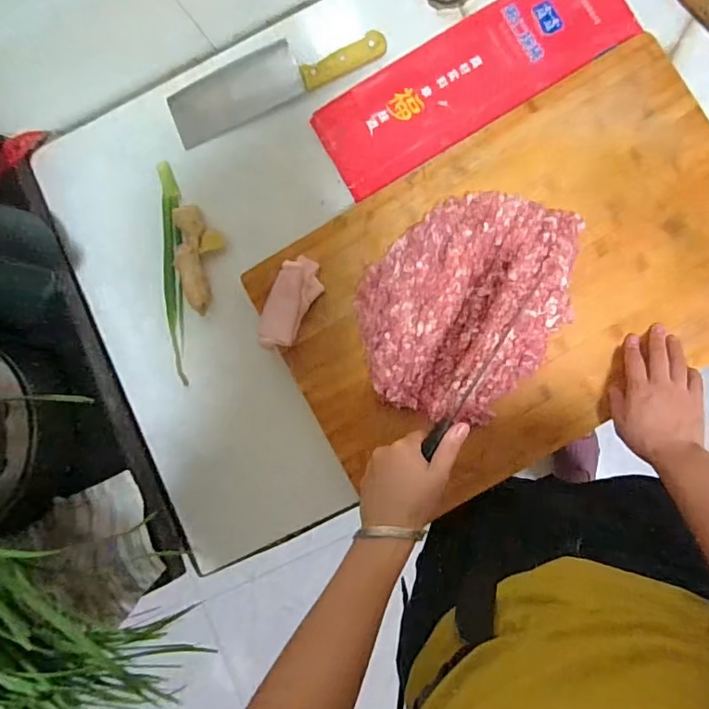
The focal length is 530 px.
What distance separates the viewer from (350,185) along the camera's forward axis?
67.0 centimetres

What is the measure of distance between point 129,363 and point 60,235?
0.194 m

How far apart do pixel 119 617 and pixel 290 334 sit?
35.9 cm

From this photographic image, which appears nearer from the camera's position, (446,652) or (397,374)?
(446,652)

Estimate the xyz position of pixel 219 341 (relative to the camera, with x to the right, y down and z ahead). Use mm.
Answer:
(-167, -18, 709)

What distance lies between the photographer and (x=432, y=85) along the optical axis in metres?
0.651

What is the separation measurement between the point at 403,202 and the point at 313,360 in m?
0.219

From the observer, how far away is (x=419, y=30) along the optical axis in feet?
2.162

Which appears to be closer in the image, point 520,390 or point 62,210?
point 520,390

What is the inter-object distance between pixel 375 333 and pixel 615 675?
0.405 meters

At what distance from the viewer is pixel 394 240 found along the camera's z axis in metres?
0.631

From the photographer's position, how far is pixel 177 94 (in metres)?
0.715

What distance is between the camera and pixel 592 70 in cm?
57.9

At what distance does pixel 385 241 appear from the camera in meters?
0.634

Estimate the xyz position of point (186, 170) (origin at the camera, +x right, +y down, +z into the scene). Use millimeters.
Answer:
(-210, -241, 721)

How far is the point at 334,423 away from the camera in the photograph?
0.637m

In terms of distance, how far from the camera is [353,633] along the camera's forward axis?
0.415 metres

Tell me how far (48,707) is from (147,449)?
0.304m

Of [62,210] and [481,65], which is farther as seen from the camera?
[62,210]

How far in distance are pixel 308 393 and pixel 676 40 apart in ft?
2.048

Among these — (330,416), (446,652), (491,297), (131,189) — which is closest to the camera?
(446,652)

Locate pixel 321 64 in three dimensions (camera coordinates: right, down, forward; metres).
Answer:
(-0.036, -0.365, 0.671)

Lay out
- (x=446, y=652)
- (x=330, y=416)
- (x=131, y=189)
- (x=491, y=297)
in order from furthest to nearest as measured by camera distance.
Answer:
(x=131, y=189)
(x=330, y=416)
(x=491, y=297)
(x=446, y=652)
